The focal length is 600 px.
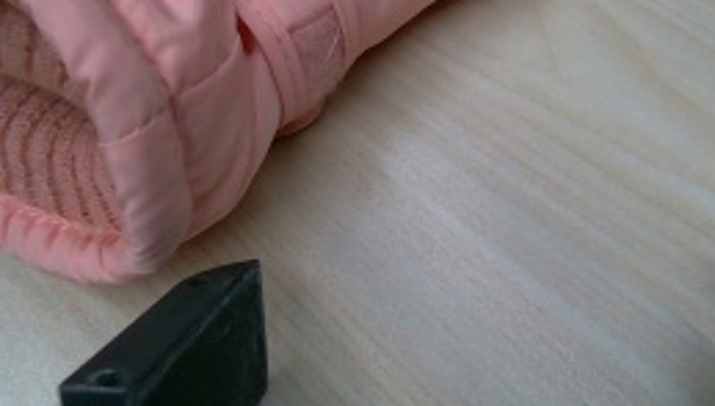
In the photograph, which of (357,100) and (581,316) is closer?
(581,316)

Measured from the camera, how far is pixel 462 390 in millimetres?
99

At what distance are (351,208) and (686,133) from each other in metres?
0.07

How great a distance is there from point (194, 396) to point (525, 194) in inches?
2.98

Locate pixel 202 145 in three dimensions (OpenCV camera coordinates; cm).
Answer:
(-2.4, -0.9, 9.9)

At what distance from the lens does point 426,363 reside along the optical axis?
10.2 cm

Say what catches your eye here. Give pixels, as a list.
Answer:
- pink glove cuff [64, 73]

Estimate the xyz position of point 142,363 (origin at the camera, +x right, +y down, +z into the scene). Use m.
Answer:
(-0.021, 0.016, 0.063)

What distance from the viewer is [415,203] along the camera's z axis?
120 mm

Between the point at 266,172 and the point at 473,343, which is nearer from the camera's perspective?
the point at 473,343

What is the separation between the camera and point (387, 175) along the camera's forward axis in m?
0.12

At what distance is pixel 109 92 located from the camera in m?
0.09

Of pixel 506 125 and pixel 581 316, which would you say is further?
pixel 506 125

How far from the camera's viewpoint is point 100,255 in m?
0.10

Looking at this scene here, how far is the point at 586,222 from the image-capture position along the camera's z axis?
11.3 centimetres

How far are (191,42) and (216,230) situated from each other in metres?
0.04

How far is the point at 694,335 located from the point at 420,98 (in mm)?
75

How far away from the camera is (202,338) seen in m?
0.07
